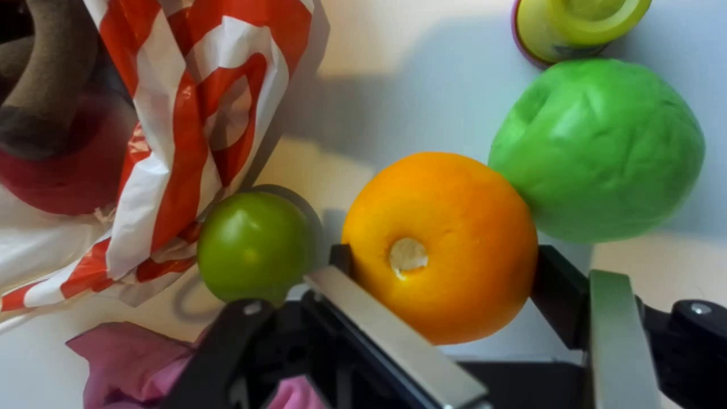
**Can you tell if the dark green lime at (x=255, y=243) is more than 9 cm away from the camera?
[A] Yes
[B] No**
[A] Yes

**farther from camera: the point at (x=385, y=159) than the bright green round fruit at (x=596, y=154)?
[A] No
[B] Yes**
[B] Yes

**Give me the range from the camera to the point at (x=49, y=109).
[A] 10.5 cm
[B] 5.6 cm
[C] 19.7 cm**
[C] 19.7 cm

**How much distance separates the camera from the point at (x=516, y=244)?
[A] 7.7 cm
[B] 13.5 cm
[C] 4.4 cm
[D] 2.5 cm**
[B] 13.5 cm

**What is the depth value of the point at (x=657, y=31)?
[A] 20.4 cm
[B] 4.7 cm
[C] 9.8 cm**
[A] 20.4 cm

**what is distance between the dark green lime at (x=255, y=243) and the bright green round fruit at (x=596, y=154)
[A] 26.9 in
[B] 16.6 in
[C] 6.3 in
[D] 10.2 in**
[C] 6.3 in

